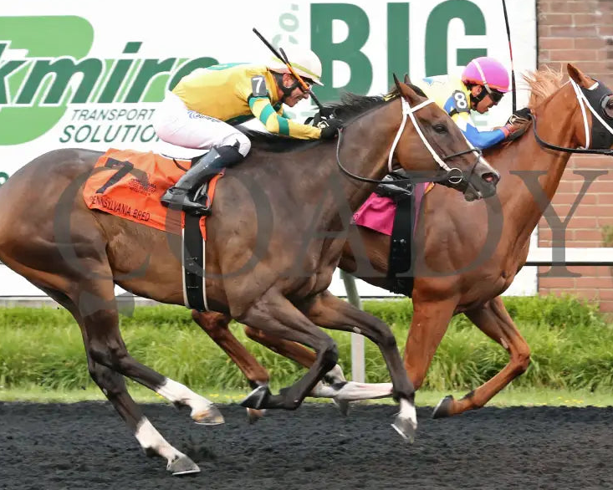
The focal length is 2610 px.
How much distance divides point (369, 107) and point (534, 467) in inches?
66.6

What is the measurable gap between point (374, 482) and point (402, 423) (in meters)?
0.47

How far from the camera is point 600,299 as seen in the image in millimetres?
17735

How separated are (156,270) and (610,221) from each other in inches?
285

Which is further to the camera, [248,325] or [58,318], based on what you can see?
[58,318]

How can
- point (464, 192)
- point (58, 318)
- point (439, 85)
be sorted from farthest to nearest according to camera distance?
point (58, 318), point (439, 85), point (464, 192)

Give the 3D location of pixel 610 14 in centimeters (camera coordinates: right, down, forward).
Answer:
(210, -159, 1804)

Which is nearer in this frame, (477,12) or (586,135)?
(586,135)

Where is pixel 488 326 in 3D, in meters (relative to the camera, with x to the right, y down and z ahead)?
(0.87, 0.39, 12.44)

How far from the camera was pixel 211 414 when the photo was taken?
10.7 metres

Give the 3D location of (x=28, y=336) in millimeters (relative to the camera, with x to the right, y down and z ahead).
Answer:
(-1796, 591, 16878)

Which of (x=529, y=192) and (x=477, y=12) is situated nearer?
(x=529, y=192)

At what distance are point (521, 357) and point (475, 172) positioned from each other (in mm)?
2044

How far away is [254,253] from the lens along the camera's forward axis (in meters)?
10.6

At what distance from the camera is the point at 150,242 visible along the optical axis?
11030 mm

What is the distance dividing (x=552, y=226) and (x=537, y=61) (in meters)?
2.09

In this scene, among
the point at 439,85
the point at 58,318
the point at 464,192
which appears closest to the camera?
the point at 464,192

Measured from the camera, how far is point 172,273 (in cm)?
1101

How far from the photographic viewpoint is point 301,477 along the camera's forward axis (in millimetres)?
10246

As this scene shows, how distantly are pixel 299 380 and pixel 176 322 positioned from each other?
24.1 ft

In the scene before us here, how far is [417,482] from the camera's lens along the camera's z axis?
32.6 feet

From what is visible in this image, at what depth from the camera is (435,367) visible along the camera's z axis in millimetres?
15434

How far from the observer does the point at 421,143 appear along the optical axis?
10.5 m
